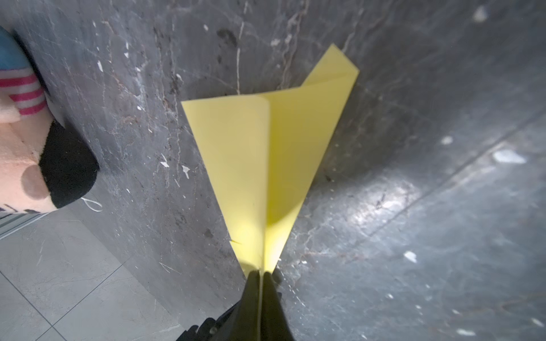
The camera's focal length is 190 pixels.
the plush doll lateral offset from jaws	left by 20 cm
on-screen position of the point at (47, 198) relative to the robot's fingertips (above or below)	above
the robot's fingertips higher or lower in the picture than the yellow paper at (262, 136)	lower
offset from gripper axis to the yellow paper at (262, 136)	right by 0 cm / up by 6 cm
